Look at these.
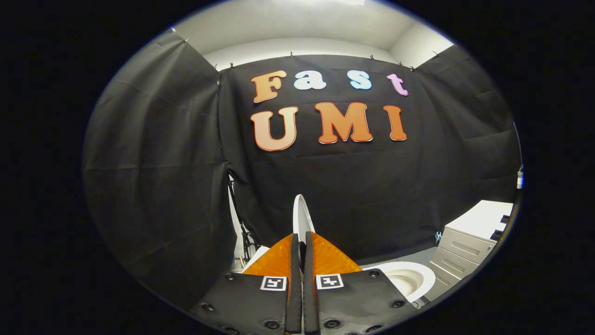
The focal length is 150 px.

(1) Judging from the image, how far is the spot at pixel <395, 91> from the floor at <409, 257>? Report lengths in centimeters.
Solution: 183.8 centimetres
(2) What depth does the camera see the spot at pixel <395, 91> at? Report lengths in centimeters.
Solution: 95.6 centimetres
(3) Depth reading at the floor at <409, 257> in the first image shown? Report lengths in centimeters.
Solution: 104.1 centimetres
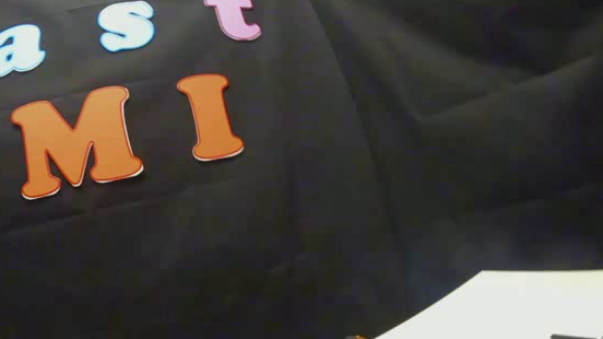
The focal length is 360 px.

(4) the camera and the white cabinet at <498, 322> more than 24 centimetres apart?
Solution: yes
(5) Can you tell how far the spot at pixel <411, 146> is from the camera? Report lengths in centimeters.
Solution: 119.8 centimetres
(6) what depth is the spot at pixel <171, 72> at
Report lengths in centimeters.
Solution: 112.3 centimetres
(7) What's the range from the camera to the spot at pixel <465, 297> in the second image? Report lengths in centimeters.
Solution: 67.0 centimetres
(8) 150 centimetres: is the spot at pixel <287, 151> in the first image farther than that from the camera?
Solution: no
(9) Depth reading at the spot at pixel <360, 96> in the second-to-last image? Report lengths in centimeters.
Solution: 96.4 centimetres
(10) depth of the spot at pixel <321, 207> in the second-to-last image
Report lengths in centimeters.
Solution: 105.7 centimetres
